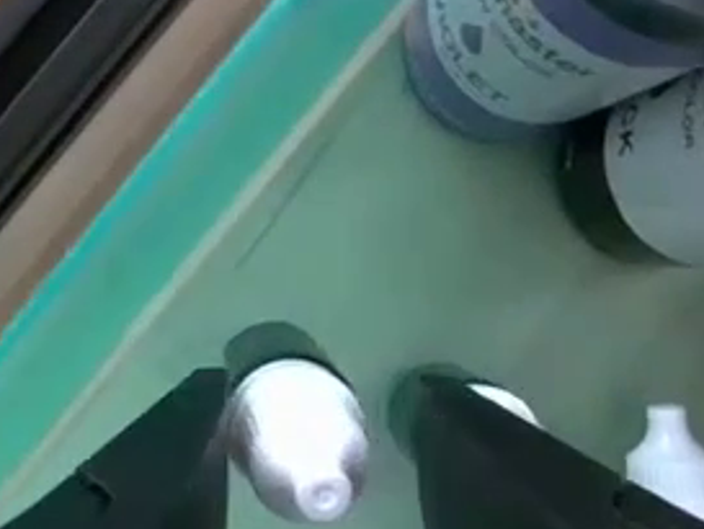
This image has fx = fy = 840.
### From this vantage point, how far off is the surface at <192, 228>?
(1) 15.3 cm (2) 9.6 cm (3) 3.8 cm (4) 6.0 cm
1

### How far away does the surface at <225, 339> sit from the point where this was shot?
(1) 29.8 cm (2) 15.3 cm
2

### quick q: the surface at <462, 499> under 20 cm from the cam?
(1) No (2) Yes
2

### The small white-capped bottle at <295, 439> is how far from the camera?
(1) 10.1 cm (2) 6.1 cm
1

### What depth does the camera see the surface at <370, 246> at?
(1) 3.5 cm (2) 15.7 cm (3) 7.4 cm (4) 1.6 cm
2

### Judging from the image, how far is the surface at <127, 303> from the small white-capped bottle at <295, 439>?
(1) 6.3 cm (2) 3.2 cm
1

